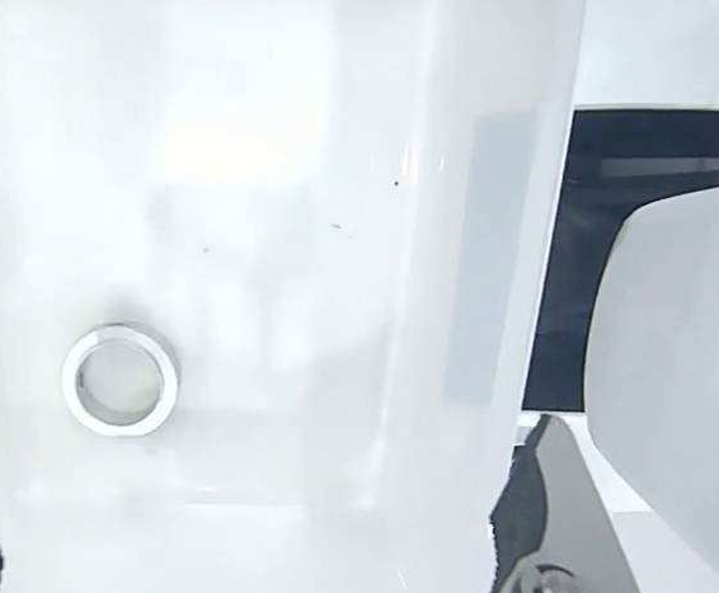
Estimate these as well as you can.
- Give the depth of pixel (255, 272) relative to the camera. [meters] Reply in plain English.
- The distance from the camera to pixel (255, 272) is 0.256 m.
- In three-dimensional space, how far apart are pixel (447, 92) and pixel (19, 551), in meters? Reply in plain English.
- The direct distance between pixel (447, 92) and pixel (19, 551) works out to 0.279 m.
- Check whether the distance from the camera to pixel (236, 286) exceeds 0.1 m.
- Yes
- 0.5 m — is pixel (447, 92) closer than that to the camera?
- Yes
- Compute the norm of the vector from pixel (255, 272) to pixel (297, 15). [meters] Reply in plain English.
- The estimated distance from pixel (297, 15) to pixel (255, 272) is 0.097 m.
